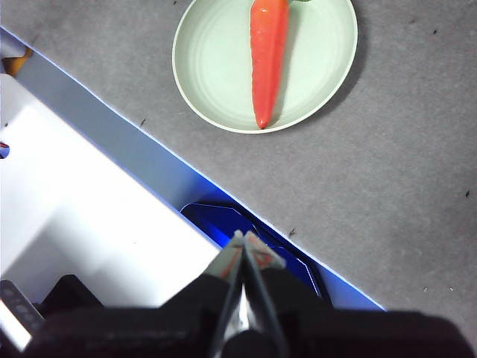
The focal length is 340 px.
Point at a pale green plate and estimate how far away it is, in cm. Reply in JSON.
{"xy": [320, 60], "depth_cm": 35.9}
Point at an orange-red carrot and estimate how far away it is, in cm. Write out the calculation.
Position in the image: (268, 52)
Edge pixels: (251, 64), (282, 65)
Size in pixels = √((282 - 251)² + (65 - 64)²) = 31 px
Real size ≈ 3.2 cm
Distance from the camera = focal length · real size / size in pixels = 340 · 3.2 / 31 = 35.1 cm
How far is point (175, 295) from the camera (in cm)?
8.5
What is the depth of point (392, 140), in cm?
32.9
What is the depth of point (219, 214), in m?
1.010
